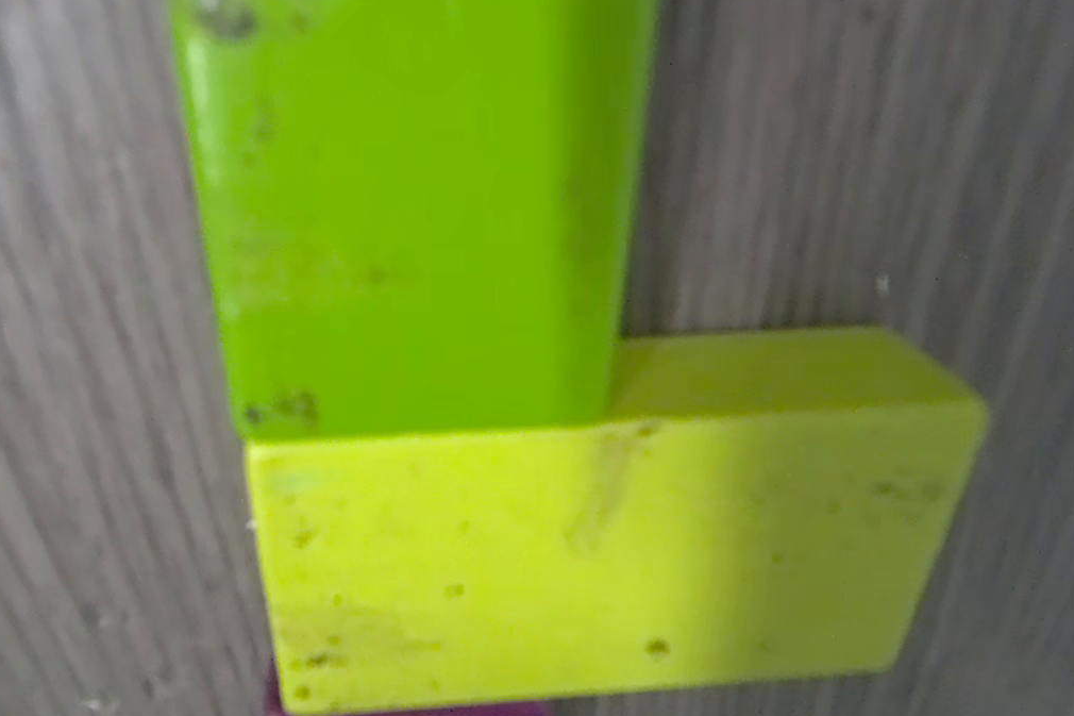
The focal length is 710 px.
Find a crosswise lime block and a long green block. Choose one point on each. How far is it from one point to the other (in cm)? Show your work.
Crosswise lime block: pixel (695, 542), depth ≈ 6.0 cm
Long green block: pixel (455, 325), depth ≈ 5.1 cm
Offset across the image ≈ 2.6 cm
Depth offset = 6.0 - 5.1 = 0.9 cm
Distance = sqrt(offset across the image^2 + depth offset^2) = sqrt(2.6^2 + 0.9^2) = 2.8 cm
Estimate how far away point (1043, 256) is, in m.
0.065
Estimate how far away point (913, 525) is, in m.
0.061
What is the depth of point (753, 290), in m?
0.065
